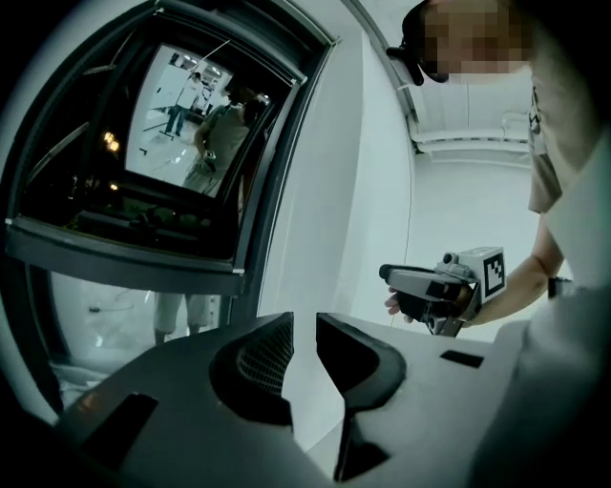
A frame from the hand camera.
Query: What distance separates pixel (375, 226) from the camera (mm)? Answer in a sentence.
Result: I'd estimate 339 mm.
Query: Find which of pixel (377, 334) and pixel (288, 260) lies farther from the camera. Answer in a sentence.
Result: My answer is pixel (288, 260).
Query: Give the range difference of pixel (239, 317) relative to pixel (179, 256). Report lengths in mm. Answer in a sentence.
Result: Pixel (239, 317) is 131 mm farther back.
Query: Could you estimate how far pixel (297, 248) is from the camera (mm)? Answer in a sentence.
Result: Pixel (297, 248) sits about 326 mm away.
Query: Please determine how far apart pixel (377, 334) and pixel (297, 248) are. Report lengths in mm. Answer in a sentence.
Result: They're about 268 mm apart.
